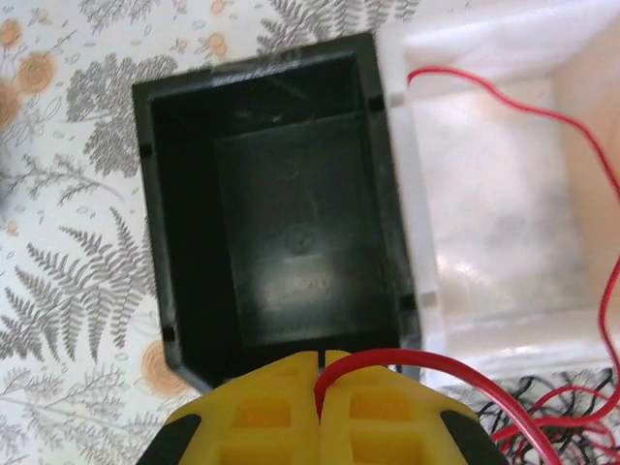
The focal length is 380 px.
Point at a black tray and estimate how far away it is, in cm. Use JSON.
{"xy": [269, 188], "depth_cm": 25.1}
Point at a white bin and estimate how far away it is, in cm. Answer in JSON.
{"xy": [511, 208], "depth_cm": 23.2}
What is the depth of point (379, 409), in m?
0.073
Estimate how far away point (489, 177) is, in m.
0.234
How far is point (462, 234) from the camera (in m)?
0.235
